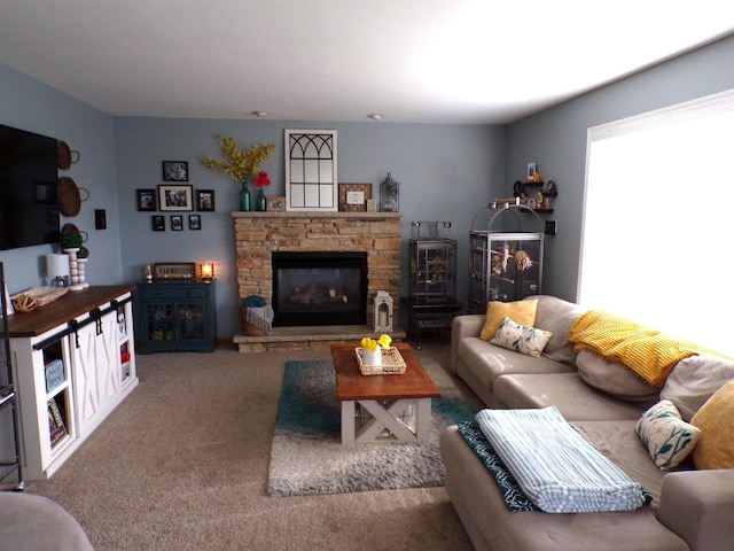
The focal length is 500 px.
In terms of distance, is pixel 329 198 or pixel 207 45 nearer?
pixel 207 45

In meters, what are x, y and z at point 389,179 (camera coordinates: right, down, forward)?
(0.25, -1.06, 5.52)

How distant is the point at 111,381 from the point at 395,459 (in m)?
2.24

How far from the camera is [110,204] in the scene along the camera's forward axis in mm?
5113

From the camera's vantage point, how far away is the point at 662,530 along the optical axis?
175 cm

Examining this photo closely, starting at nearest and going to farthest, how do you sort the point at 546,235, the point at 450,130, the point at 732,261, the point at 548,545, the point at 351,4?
the point at 548,545, the point at 351,4, the point at 732,261, the point at 546,235, the point at 450,130

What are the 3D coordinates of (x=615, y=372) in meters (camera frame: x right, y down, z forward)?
(1.48, 0.58, 2.96)

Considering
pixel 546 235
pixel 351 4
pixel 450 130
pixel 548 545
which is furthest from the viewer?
pixel 450 130

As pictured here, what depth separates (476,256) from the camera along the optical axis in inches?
200

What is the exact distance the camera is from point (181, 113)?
496 cm

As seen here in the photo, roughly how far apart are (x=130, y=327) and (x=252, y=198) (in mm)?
1918

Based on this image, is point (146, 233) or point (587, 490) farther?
point (146, 233)

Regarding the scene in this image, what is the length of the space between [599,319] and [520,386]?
796mm

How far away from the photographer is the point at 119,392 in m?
3.90

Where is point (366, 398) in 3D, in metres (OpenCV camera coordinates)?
(0.00, 0.75, 3.02)

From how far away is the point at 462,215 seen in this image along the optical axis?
18.9ft

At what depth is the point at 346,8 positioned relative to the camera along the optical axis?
2.32 metres

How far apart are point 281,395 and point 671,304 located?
2.92 metres

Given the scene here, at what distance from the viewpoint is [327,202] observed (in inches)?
215

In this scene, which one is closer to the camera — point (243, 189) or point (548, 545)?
point (548, 545)

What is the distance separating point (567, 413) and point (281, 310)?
11.6 ft

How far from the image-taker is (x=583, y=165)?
4.10 m

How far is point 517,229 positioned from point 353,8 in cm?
357
